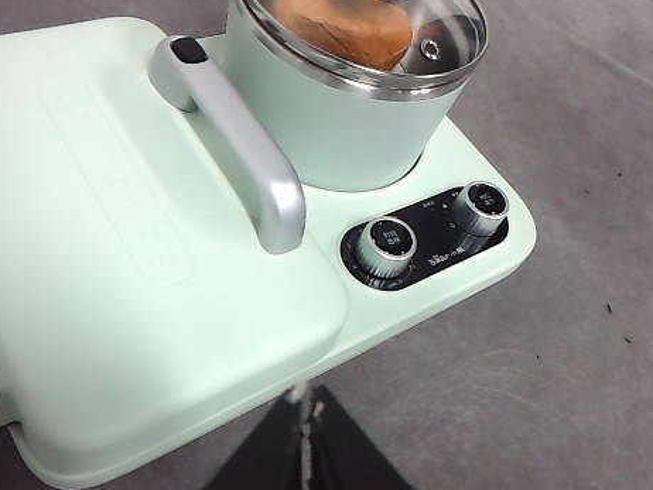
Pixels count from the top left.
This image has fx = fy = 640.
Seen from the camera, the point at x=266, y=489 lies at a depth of 8.4 cm.
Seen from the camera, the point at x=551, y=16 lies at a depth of 75.2 cm.
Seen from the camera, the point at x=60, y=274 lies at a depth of 29.7 cm.
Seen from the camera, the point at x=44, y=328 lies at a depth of 28.1 cm.
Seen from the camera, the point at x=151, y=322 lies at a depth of 29.7 cm.
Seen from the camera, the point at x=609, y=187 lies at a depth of 59.4 cm.
